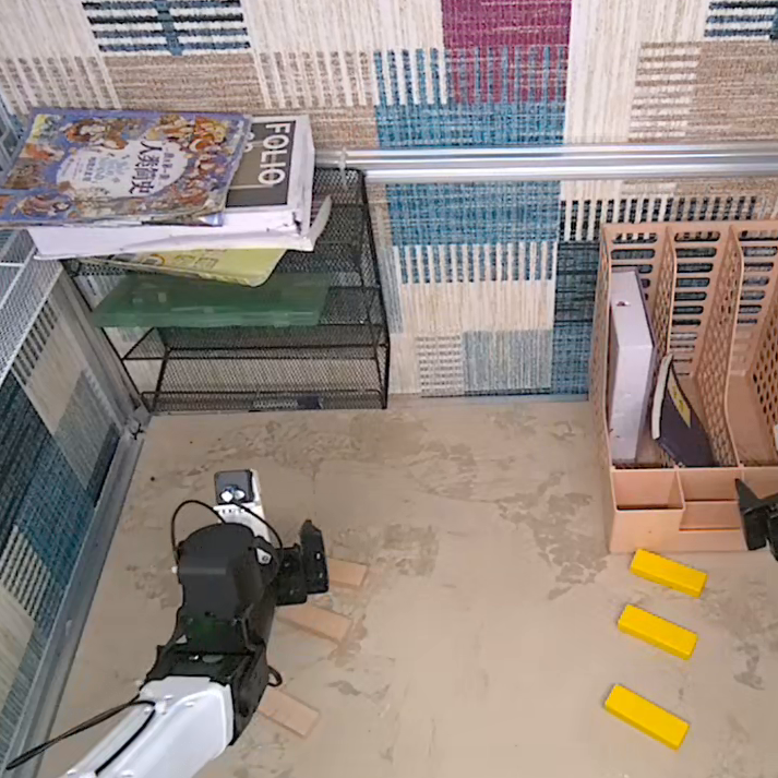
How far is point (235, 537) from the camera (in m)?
0.698
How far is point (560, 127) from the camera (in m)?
0.947
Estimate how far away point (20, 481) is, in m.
0.990
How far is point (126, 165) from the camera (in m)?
0.834
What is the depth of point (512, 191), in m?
1.013
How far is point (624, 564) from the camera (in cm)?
104.4
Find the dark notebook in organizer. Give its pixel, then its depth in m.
(685, 432), 1.099 m
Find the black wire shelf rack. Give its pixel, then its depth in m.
(342, 361), 1.212 m
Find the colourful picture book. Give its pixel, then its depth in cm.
(62, 168), 83.0 cm
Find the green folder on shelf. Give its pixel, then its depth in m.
(280, 301), 1.020 m
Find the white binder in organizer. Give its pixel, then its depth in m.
(632, 336), 1.007 m
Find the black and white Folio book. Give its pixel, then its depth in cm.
(272, 204), 81.4 cm
